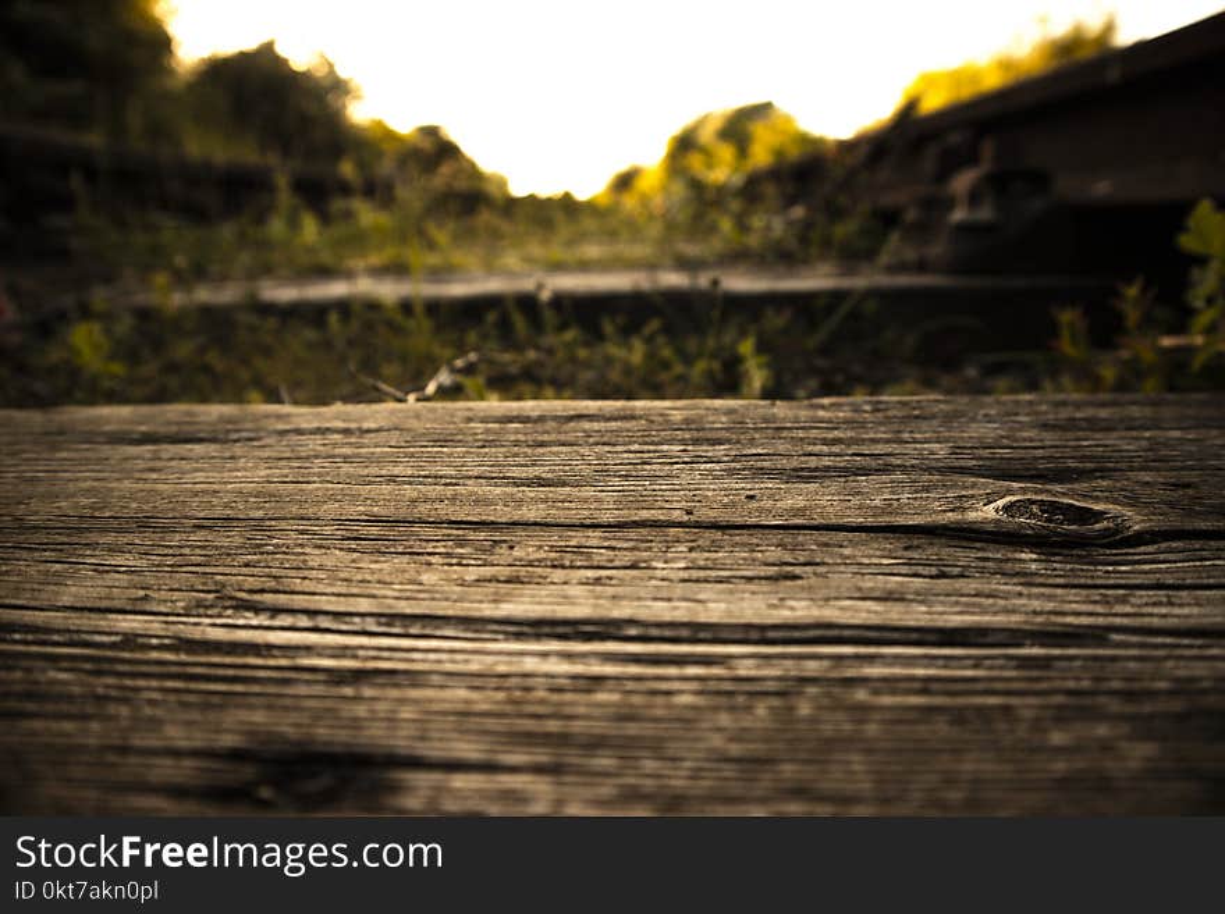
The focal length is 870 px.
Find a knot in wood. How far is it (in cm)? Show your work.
Position in the image: (1061, 516)
Edges: (987, 505), (1126, 527)
Span in the image = √((1126 - 987)² + (527 - 505)²) = 141 px
True span ≈ 5.0 cm
Depth = focal length · true span / span in the image = 870 · 5.0 / 141 = 30.9 cm
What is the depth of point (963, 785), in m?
0.268
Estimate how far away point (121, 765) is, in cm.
27.1
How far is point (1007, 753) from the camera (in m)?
0.271
